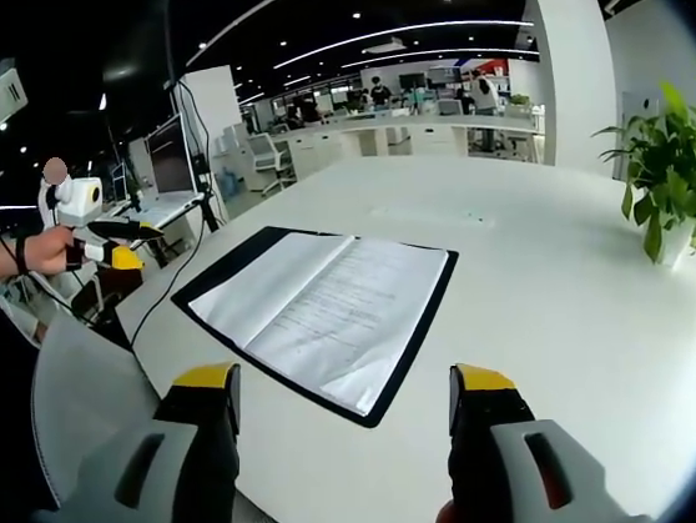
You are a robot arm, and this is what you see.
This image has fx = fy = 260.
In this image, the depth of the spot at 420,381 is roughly 9.8 inches.
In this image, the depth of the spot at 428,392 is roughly 9.3 inches.
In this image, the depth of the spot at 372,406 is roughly 9.1 inches.
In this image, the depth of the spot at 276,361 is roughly 11.6 inches.
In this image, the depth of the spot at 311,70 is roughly 187.9 inches.
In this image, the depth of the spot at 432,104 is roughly 114.4 inches.
